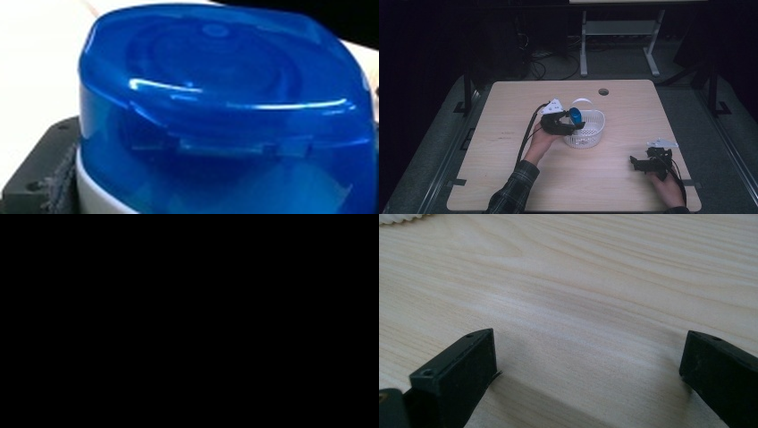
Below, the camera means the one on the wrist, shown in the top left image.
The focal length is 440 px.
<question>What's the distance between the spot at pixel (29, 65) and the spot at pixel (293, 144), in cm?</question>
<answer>~32.7cm</answer>
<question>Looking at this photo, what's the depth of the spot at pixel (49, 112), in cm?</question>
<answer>The depth is 31.5cm.</answer>
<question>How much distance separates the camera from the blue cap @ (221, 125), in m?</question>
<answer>Somewhere near 0.063m.</answer>
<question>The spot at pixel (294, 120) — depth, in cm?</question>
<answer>Around 6.5cm.</answer>
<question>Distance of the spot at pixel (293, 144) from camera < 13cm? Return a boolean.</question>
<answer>True</answer>
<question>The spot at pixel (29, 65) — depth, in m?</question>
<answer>The spot at pixel (29, 65) sits about 0.356m away.</answer>
